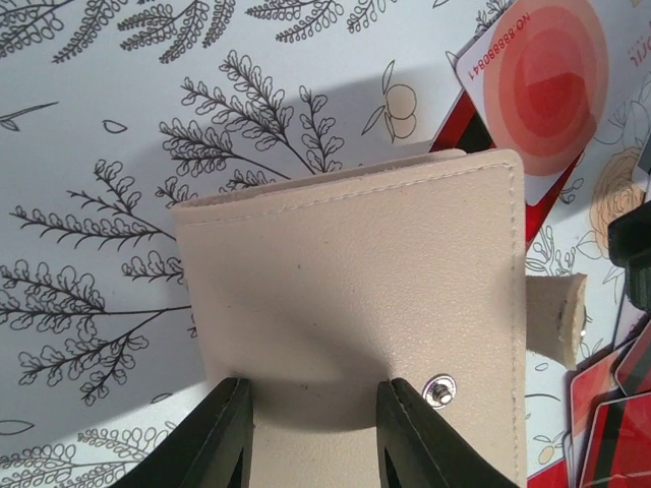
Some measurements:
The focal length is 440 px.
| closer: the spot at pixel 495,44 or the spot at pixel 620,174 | The spot at pixel 495,44. |
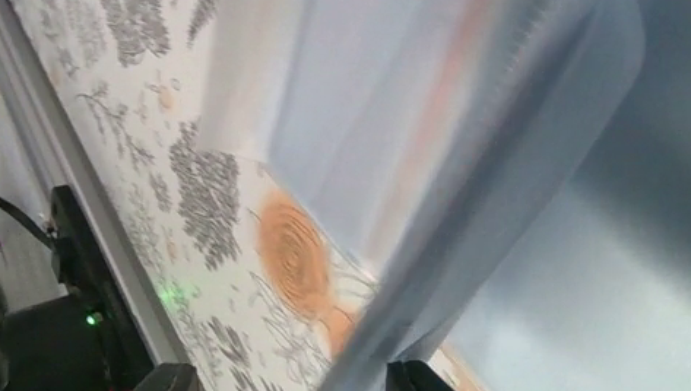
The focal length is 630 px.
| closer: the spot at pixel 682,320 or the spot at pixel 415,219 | The spot at pixel 682,320. |
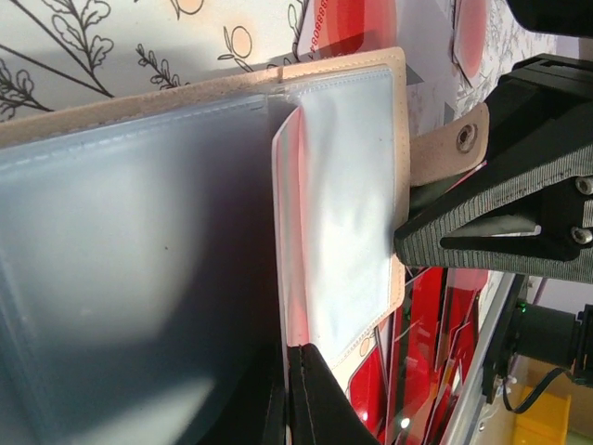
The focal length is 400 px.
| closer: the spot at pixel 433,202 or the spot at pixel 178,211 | The spot at pixel 178,211. |
